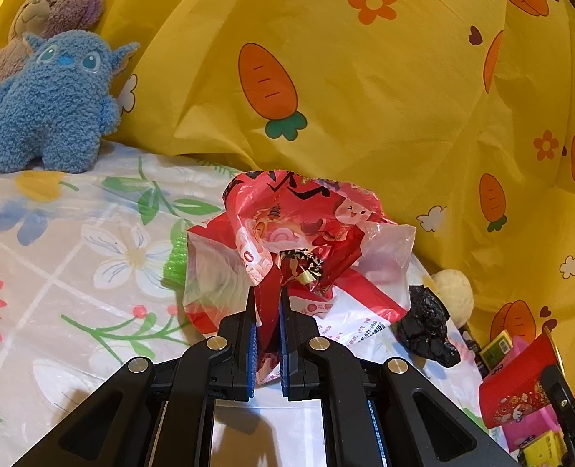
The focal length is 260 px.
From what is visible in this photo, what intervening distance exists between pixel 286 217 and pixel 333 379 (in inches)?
3.11

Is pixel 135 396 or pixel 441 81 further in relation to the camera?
pixel 441 81

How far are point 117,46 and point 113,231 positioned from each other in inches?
11.24

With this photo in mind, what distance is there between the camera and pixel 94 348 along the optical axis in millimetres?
117

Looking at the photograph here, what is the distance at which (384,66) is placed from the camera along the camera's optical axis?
0.292 m

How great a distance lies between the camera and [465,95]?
261mm

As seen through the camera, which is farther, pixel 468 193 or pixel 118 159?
pixel 468 193

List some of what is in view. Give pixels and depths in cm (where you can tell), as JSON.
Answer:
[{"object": "brown bear", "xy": [46, 13]}, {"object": "crumpled black bag", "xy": [430, 330], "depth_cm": 23.8}, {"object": "cup", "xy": [522, 388]}, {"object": "flowered table", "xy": [63, 267], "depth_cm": 14.3}, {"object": "blue plush toy", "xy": [50, 101]}]

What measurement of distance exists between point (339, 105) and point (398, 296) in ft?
1.003

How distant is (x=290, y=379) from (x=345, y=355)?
0.018 m

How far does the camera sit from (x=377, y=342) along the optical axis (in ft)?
0.828

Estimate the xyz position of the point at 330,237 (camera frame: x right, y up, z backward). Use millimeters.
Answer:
(21, -2, -125)

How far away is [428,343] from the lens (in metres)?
0.238

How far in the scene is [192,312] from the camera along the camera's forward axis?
0.154m

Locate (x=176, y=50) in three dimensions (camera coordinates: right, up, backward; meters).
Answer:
(-0.125, 0.217, -0.221)

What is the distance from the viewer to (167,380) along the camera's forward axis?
61 mm

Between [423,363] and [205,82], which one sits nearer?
[423,363]

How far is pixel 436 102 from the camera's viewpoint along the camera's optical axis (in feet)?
0.935
